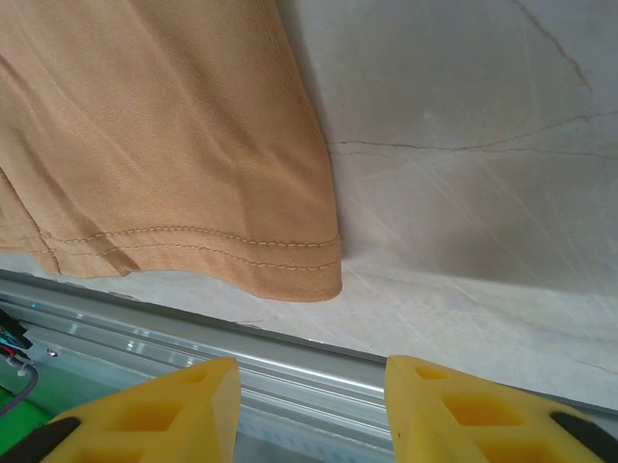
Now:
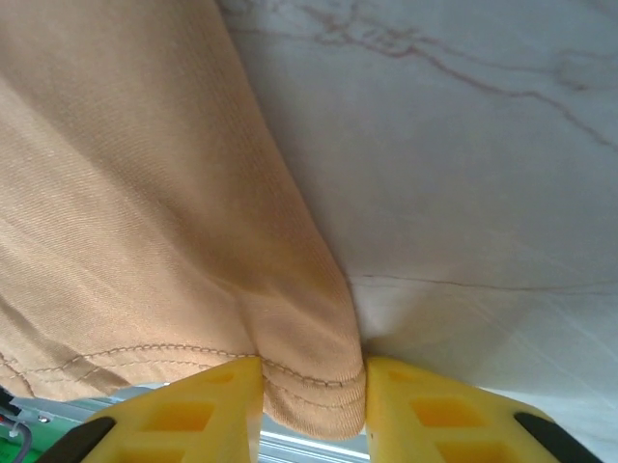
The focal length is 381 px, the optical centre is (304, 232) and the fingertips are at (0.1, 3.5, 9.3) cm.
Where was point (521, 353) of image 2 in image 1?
[466, 224]
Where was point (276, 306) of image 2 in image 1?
[269, 174]
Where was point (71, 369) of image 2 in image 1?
[94, 243]
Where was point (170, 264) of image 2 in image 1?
[187, 132]
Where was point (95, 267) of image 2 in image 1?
[126, 140]
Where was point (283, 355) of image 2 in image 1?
[270, 227]
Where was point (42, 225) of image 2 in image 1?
[88, 95]
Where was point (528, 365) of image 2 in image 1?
[472, 238]
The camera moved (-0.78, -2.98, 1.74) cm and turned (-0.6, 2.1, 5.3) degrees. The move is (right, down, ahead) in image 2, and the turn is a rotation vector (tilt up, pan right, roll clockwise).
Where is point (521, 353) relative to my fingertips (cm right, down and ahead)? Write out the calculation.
Same point in image 1: (466, 224)
Lens distortion: small
With the camera's turn undone = (466, 224) rotated by (0.6, -2.1, -5.3) degrees = (448, 206)
Shift in y = 206 − 353 = -147 px
Pixels from centre = 206 − 232 = -26 px
Depth = (focal length × move down − pixels from centre × move ahead) / shift = (381 × (-2.98) − (-26) × 1.74) / (-147) = (-1135.38 − (-45.24)) / (-147) = -1090.14 / (-147) = 7.4 cm
Right of the camera = (x − centre x) × depth / focal length = (521 − 304) × 7.4 / 381 = 4.2 cm
Down from the camera = (y − centre y) × depth / focal length = (353 − 232) × 7.4 / 381 = 2.4 cm
From the fingertips = (right, down, depth) − fingertips = (4.2, 2.4, 7.4) − (0.1, 3.5, 9.3) = (4.1, -1.1, -1.9) cm
If I closed now, would that point be between the fingertips? maybe
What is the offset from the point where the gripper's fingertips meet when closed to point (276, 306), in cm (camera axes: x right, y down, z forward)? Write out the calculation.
Same point in image 1: (269, 174)
Lens distortion: small
With the camera's turn undone = (269, 174) rotated by (0.6, -2.1, -5.3) degrees = (249, 174)
Shift in y = 174 − 306 = -132 px
Pixels from centre = 174 − 232 = -58 px
Depth = (focal length × move down − pixels from centre × move ahead) / shift = (381 × (-2.98) − (-58) × 1.74) / (-132) = (-1135.38 − (-100.92)) / (-132) = -1034.46 / (-132) = 7.8 cm
Right of the camera = (x − centre x) × depth / focal length = (276 − 304) × 7.8 / 381 = -0.6 cm
Down from the camera = (y − centre y) × depth / focal length = (306 − 232) × 7.8 / 381 = 1.5 cm
From the fingertips = (right, down, depth) − fingertips = (-0.6, 1.5, 7.8) − (0.1, 3.5, 9.3) = (-0.7, -2.0, -1.5) cm
If I closed now, would that point be between the fingertips? no
